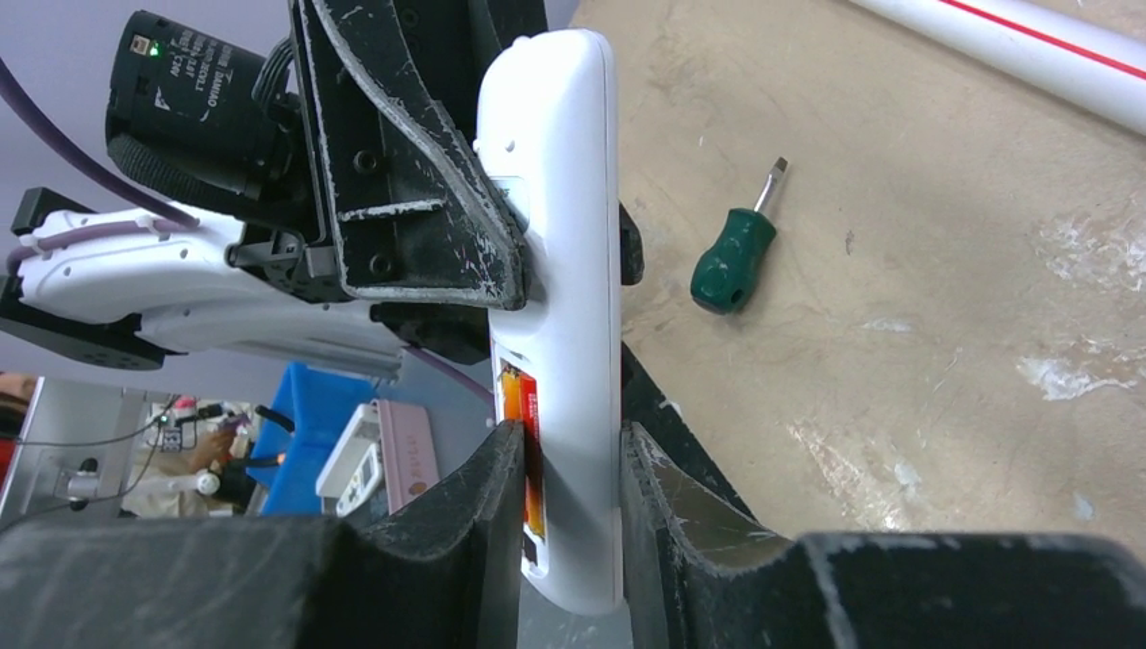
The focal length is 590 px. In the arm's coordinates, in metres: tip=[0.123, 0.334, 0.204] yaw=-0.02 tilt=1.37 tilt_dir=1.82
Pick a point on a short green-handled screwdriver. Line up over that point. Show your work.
Short green-handled screwdriver: pixel (726, 276)
Going straight down, the gripper lands at: (915, 500)
Gap right in the picture ≈ -0.060 m
Gap up in the picture ≈ 0.125 m
Picture right, in the arm's axes = (cos(yaw), sin(yaw)) = (cos(-0.02), sin(-0.02)) = (1.000, -0.020)
Picture up, in the arm's axes = (-sin(yaw), cos(yaw)) = (0.020, 1.000)
Move = gap right * picture right + gap up * picture up = -0.060 * (1.000, -0.020) + 0.125 * (0.020, 1.000) = (-0.057, 0.126) m
Goal = tip + move = (0.123, 0.334) + (-0.057, 0.126) = (0.066, 0.460) m
Length of the move = sqrt((-0.057)^2 + 0.126^2) = 0.138 m
Already lined up (within 0.02 m)? 0.138 >= 0.02, so no
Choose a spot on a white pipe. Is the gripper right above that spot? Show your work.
White pipe: pixel (1076, 60)
Going straight down, the gripper lands at: (915, 500)
Gap right in the picture ≈ 0.106 m
Gap up in the picture ≈ 0.146 m
Picture right, in the arm's axes = (cos(yaw), sin(yaw)) = (cos(-0.02), sin(-0.02)) = (1.000, -0.020)
Picture up, in the arm's axes = (-sin(yaw), cos(yaw)) = (0.020, 1.000)
Move = gap right * picture right + gap up * picture up = 0.106 * (1.000, -0.020) + 0.146 * (0.020, 1.000) = (0.109, 0.144) m
Goal = tip + move = (0.123, 0.334) + (0.109, 0.144) = (0.232, 0.478) m
Length of the move = sqrt(0.109^2 + 0.144^2) = 0.181 m
Lined up (within 0.02 m)? 0.181 >= 0.02, so no
